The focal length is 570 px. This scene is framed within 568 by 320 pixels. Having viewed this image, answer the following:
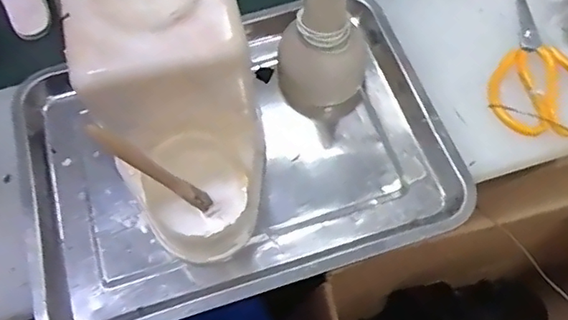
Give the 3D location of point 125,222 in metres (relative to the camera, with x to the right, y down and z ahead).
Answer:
(-0.145, 0.058, 0.525)

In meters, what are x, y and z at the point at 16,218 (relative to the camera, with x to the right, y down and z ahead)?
(-0.249, 0.054, 0.531)

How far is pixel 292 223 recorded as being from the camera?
515mm

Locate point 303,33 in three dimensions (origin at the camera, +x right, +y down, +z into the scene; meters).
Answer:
(0.018, -0.117, 0.527)

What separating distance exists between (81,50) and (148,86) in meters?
0.053

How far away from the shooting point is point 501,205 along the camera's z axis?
63.1 centimetres

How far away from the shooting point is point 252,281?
0.477 meters

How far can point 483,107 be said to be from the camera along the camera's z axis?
570 millimetres

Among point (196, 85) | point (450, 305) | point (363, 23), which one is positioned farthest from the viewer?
point (450, 305)

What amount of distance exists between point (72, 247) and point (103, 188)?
0.061 meters

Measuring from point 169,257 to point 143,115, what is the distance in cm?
14.4

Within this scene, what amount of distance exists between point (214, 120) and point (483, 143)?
26.6 cm

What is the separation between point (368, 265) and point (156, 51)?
375 mm

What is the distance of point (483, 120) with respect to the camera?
0.564m

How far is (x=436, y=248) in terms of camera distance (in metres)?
0.669

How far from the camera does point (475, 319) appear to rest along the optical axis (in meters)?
0.800

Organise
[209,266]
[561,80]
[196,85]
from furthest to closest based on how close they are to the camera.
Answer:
[561,80] > [209,266] > [196,85]

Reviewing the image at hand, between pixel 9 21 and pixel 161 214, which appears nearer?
pixel 161 214

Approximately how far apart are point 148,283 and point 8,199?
0.164m

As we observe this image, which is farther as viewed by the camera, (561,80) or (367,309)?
(367,309)

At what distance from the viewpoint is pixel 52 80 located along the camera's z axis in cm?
57.9

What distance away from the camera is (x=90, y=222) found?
1.732ft
